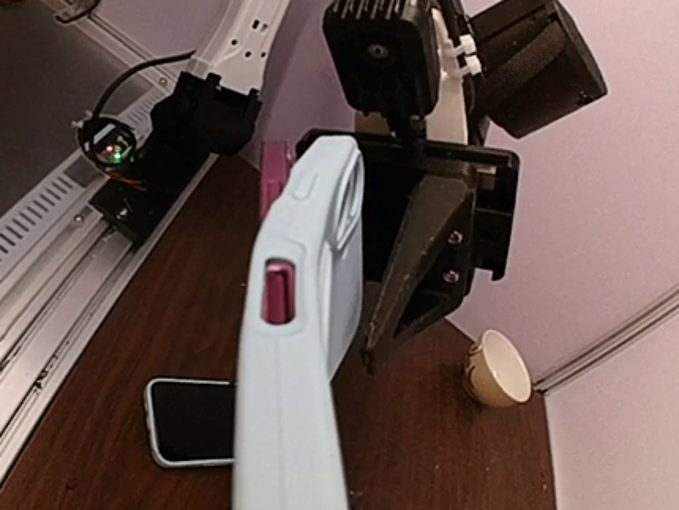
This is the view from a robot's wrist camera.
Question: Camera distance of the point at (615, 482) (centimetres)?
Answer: 71.4

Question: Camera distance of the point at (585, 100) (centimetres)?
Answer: 24.6

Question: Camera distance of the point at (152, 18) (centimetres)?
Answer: 66.3

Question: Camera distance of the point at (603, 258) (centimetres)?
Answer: 80.4

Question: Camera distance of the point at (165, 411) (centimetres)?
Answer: 40.5

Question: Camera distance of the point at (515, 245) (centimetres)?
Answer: 81.0

